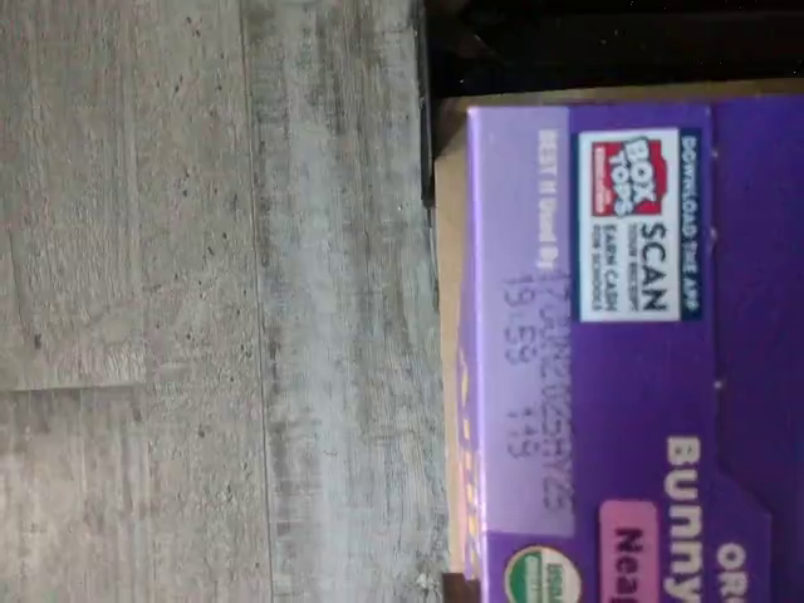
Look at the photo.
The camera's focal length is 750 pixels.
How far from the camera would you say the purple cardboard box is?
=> 9.7 cm
